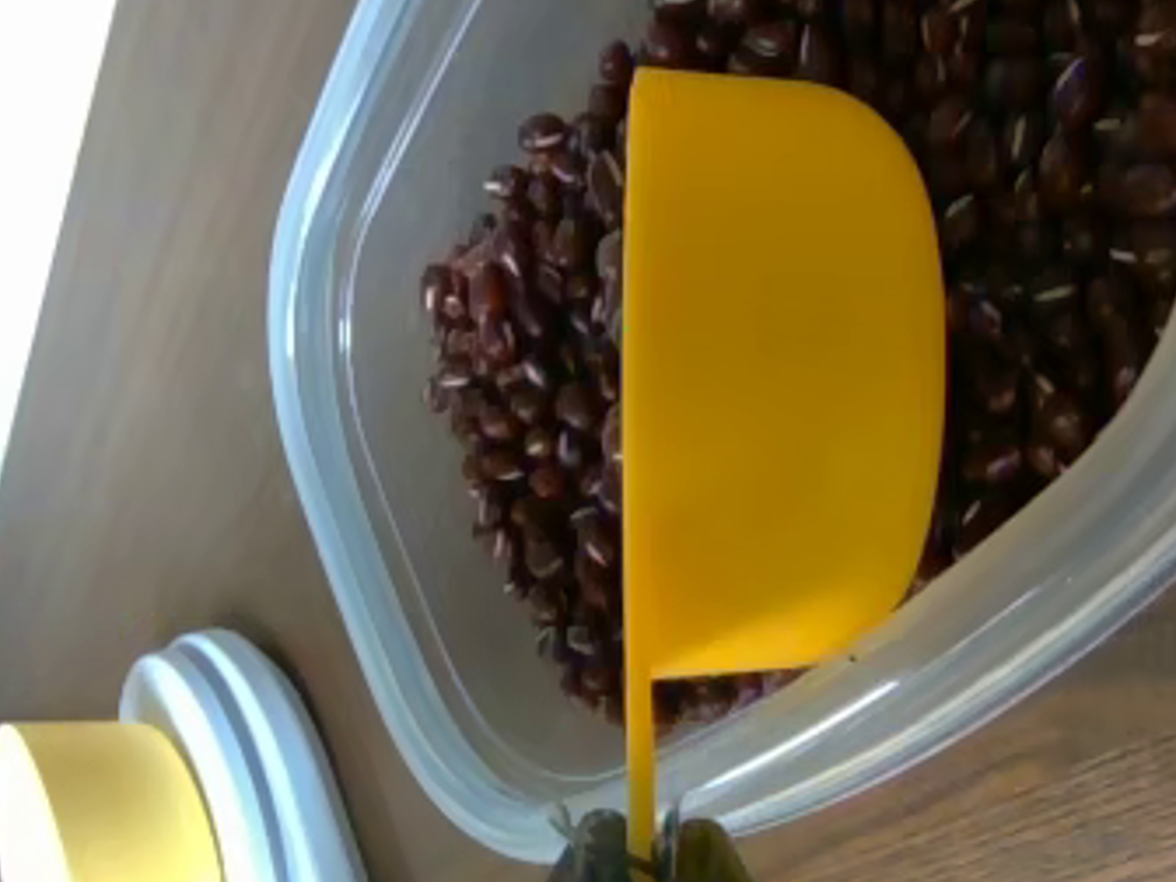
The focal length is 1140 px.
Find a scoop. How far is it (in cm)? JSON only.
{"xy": [785, 278], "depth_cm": 9.7}
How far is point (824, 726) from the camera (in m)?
0.114
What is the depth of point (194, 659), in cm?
39.8
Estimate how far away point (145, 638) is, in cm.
54.8
